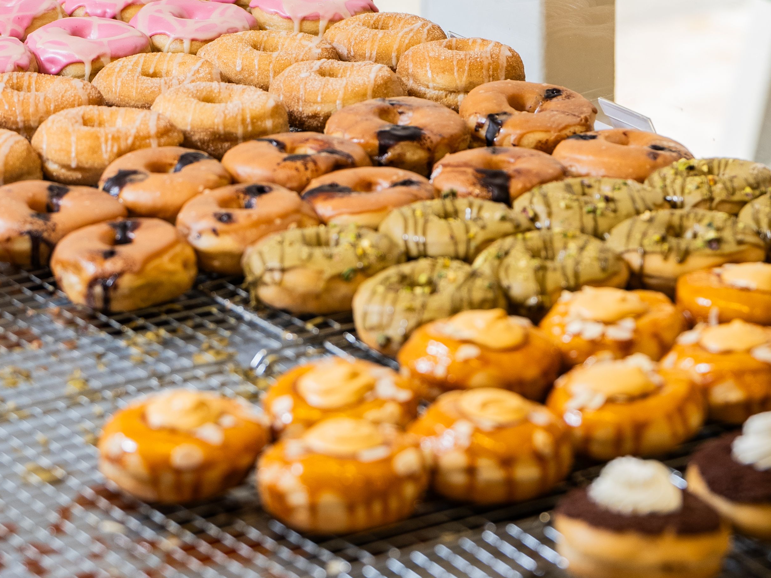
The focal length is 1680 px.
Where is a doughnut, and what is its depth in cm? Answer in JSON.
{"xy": [182, 446], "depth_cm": 79.4}
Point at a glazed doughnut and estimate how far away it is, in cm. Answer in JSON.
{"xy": [37, 218], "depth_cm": 98.8}
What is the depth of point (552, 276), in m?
0.917
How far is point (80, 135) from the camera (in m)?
1.089
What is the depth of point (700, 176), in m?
1.025
